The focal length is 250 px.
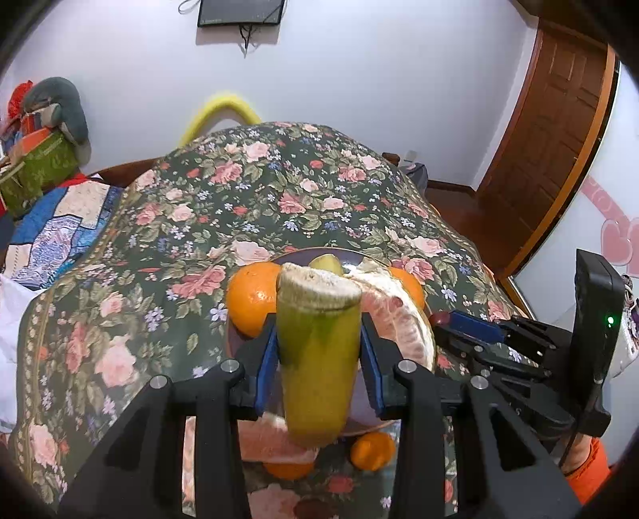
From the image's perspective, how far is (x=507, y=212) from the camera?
157.4 cm

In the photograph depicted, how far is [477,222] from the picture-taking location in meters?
1.714

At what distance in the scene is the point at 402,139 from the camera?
1.492m

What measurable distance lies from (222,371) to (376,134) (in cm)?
163.6

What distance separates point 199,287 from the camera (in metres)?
0.226

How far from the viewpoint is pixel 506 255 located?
1.474 metres

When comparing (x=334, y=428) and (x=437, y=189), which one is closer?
(x=334, y=428)

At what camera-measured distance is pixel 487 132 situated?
154.0cm

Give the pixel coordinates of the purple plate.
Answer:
[235, 343]

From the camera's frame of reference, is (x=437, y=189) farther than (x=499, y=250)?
Yes

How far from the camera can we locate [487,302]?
0.288m

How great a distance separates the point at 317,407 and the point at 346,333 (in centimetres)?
4.2

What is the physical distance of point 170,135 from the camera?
1.046 meters

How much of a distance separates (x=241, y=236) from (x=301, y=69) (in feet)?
3.871

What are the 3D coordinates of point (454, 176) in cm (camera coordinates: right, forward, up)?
(119.0, 186.5, 71.8)

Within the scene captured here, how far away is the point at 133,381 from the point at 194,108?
132.9 centimetres

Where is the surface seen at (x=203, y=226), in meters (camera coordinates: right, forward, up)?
(-0.172, 0.332, 0.045)

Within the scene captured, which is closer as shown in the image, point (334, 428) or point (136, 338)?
point (334, 428)
